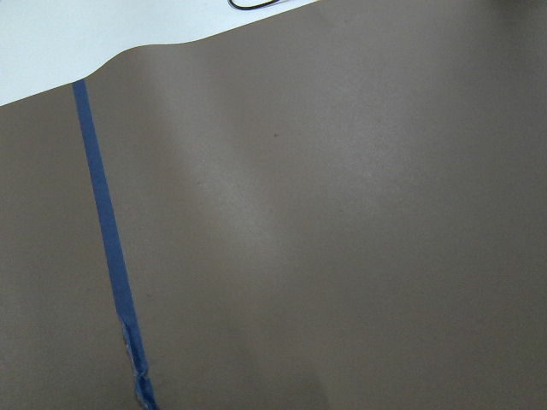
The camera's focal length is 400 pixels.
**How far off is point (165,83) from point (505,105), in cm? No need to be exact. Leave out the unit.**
24

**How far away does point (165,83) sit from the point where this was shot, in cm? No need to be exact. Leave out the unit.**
30

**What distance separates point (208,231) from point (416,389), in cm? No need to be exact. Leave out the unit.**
14

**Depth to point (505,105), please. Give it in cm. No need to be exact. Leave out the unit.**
27

